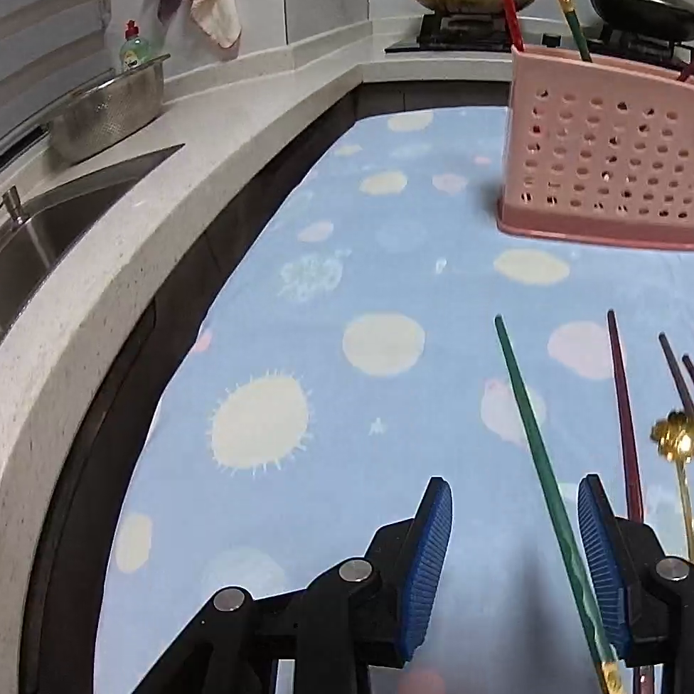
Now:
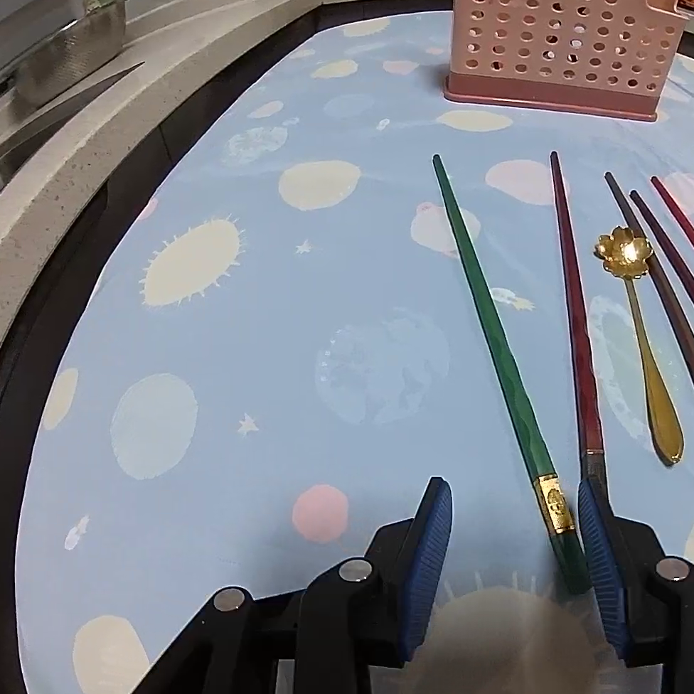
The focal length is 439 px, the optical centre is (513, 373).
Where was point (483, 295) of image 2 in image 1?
[552, 491]
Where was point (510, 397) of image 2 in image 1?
[578, 593]
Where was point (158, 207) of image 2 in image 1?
[213, 340]
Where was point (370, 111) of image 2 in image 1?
[425, 247]
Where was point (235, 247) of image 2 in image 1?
[304, 413]
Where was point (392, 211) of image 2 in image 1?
[461, 388]
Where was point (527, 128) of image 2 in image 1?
[584, 278]
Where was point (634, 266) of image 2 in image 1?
[687, 453]
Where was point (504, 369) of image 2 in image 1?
[573, 567]
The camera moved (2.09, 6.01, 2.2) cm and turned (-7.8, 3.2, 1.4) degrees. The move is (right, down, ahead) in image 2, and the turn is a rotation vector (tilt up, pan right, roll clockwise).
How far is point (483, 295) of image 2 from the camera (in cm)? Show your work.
Same point in image 1: (552, 491)
Lens distortion: small
Corrected for the turn = (552, 491) rotated by (7.8, -3.2, -1.4) degrees = (529, 428)
Disparity in y = 428 − 295 = 133 px
Pixels from centre = 428 − 373 = 55 px
Depth = (focal length × move down − pixels from centre × move ahead) / disparity = (439 × 6.01 − 55 × 2.2) / 133 = (2638.39 − 121) / 133 = 2517.39 / 133 = 18.9 cm
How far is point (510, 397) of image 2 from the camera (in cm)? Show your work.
Same point in image 1: (578, 593)
Lens distortion: too large to triangulate
Estimated depth ≈ 15.8 cm
